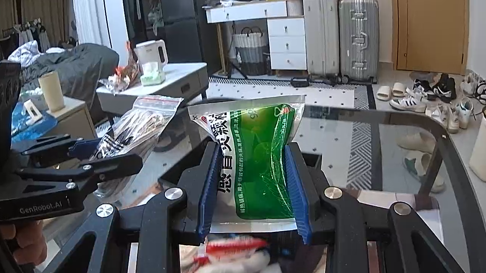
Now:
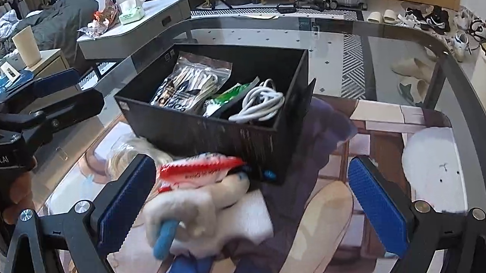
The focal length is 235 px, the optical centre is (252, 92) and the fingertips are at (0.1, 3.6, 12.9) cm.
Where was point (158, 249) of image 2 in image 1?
out of view
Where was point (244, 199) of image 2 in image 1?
[266, 270]
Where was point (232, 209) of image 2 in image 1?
out of view
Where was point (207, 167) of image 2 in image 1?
[241, 246]
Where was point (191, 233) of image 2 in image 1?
out of view
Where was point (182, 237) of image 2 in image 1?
out of view
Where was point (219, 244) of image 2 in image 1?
out of view
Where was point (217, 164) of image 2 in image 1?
[248, 245]
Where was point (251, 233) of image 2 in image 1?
out of view
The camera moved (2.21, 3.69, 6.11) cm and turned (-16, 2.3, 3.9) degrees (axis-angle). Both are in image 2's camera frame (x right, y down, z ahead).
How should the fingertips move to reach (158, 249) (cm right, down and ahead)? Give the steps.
Same point in image 1: out of view, so can't triangulate
Estimated depth ≈ 11.2 cm
Right of the camera ≈ -5.8 cm
Down from the camera ≈ 9.6 cm
From the fingertips = (right, down, depth) − fingertips = (-5.8, 9.6, 11.2) − (0.1, 3.6, 12.9) = (-5.9, 6.0, -1.7) cm
Between the fingers? no
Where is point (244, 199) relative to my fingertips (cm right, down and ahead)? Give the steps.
Same point in image 1: (266, 270)
Lens distortion: too large to triangulate
Estimated depth ≈ 16.9 cm
Right of the camera ≈ -0.6 cm
Down from the camera ≈ 8.3 cm
From the fingertips = (right, down, depth) − fingertips = (-0.6, 8.3, 16.9) − (0.1, 3.6, 12.9) = (-0.7, 4.7, 4.0) cm
Between the fingers? no
